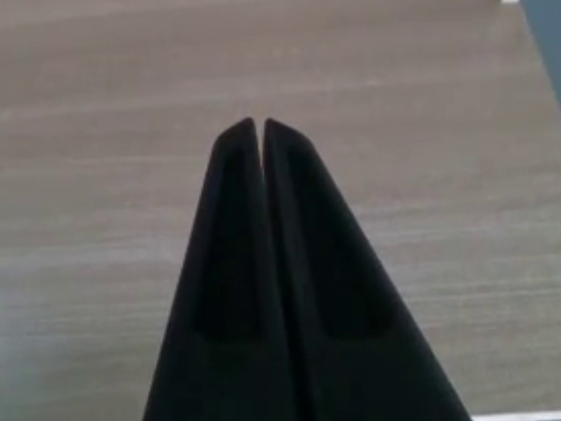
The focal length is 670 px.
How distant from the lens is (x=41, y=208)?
0.48 m

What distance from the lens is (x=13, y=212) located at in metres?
0.48

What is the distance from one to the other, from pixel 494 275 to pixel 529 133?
12.0 centimetres

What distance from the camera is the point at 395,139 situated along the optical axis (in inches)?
19.89

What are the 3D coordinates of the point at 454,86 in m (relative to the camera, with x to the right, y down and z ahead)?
(0.133, -0.097, 0.529)

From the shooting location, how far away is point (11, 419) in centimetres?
40.7

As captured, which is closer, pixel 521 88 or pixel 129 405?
pixel 129 405

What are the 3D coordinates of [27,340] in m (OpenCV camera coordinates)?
(-0.170, 0.087, 0.431)

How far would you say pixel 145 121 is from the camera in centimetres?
51.5

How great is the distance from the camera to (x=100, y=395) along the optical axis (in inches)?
16.31

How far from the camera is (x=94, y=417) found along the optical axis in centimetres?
40.8

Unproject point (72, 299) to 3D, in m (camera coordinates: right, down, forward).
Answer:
(-0.143, 0.061, 0.444)

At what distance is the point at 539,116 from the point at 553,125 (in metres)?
0.01

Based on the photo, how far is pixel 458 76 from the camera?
53.3 cm

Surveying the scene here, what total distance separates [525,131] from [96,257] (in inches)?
12.84

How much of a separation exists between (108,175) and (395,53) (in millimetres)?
249

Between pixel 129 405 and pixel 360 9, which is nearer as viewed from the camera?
pixel 129 405

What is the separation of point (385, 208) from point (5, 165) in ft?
0.95

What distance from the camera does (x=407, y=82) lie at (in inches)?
20.86

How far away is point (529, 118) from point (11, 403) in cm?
41.7
